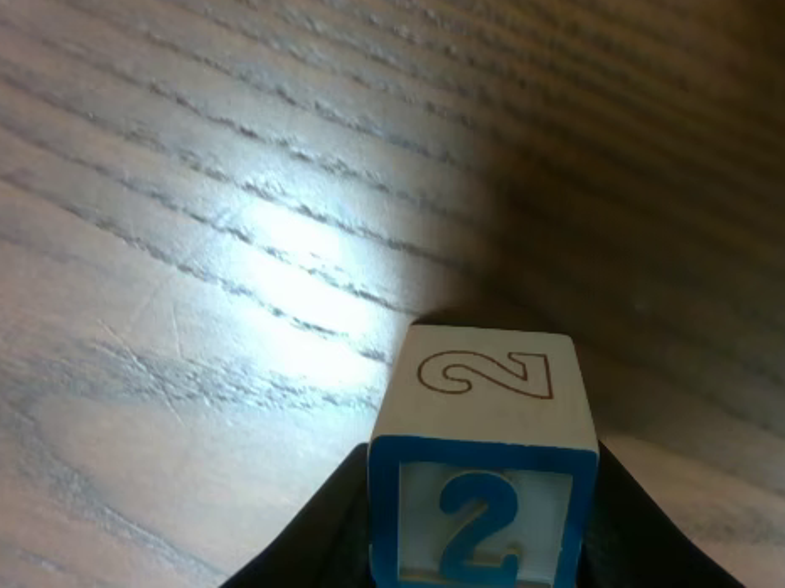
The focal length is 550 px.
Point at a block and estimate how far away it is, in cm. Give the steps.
Position in the image: (482, 445)
Opposite edges: (369, 456), (597, 456)
Apparent size = 597 − 369 = 228 px
Physical size ≈ 3.1 cm
Distance from the camera = focal length × physical size / apparent size = 550 × 3.1 / 228 = 7.5 cm
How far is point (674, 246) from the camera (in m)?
0.091
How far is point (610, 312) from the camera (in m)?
0.097
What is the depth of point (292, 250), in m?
0.095
